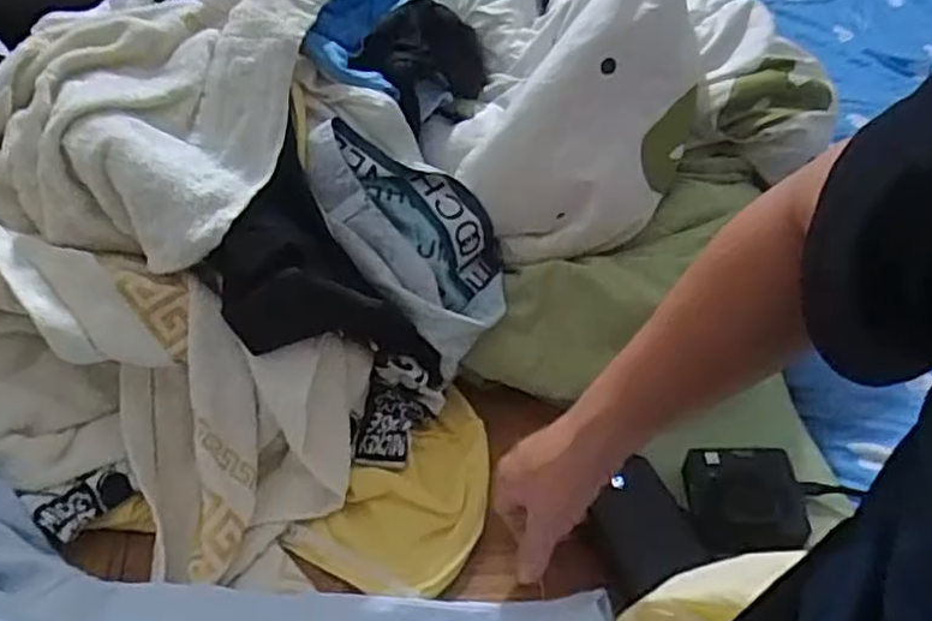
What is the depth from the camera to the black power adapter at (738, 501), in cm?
59.4
